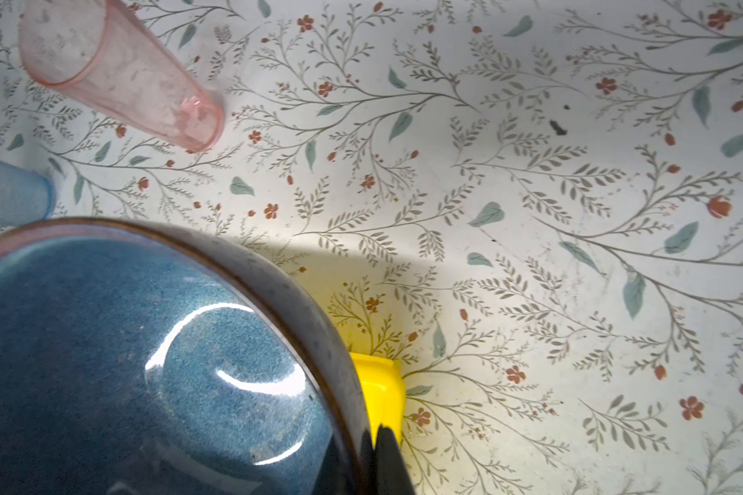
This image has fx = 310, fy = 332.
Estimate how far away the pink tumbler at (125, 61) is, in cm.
23.3
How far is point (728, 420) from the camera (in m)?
0.24
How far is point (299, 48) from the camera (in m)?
0.34
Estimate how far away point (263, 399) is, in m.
0.14
